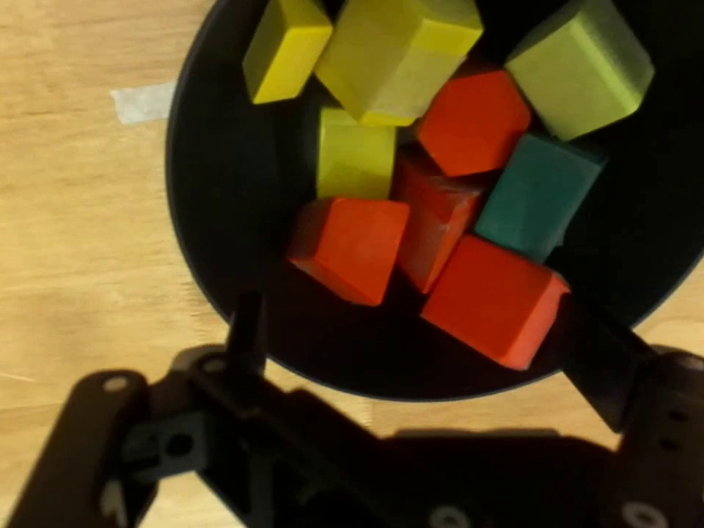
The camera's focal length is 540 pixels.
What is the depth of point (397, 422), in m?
0.312
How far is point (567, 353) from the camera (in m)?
0.154
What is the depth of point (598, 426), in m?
0.317
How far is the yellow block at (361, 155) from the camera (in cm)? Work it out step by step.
Real size ≈ 2.8 cm
Endpoints: (318, 152), (394, 158)
Apparent size = sqrt((394 - 318)^2 + (158 - 152)^2) = 76 px
Distance from the camera = focal length * real size / apparent size = 540 * 2.8 / 76 = 19.9 cm
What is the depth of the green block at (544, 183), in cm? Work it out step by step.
Real size ≈ 4.1 cm
Endpoints: (509, 248), (567, 144)
Apparent size = sqrt((567 - 509)^2 + (248 - 144)^2) = 119 px
Distance from the camera = focal length * real size / apparent size = 540 * 4.1 / 119 = 18.6 cm
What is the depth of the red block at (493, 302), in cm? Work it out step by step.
Real size ≈ 3.7 cm
Endpoints: (469, 345), (520, 256)
Apparent size = sqrt((520 - 469)^2 + (345 - 256)^2) = 103 px
Distance from the camera = focal length * real size / apparent size = 540 * 3.7 / 103 = 19.4 cm
